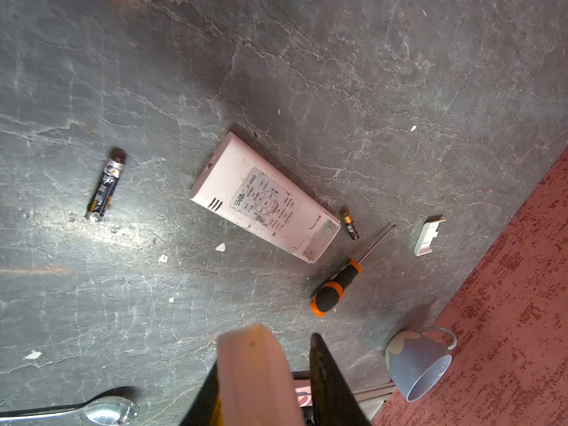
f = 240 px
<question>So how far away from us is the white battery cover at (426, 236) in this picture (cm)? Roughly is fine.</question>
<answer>about 39cm</answer>
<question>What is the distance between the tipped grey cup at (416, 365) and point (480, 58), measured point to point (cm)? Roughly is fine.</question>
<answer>about 45cm</answer>
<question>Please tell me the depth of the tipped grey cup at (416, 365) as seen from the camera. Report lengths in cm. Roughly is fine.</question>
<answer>about 45cm</answer>
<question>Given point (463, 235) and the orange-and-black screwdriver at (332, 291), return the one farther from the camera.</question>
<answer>point (463, 235)</answer>
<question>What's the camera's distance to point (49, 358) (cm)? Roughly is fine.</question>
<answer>about 18cm</answer>
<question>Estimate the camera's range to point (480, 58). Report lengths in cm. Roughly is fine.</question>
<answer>about 28cm</answer>
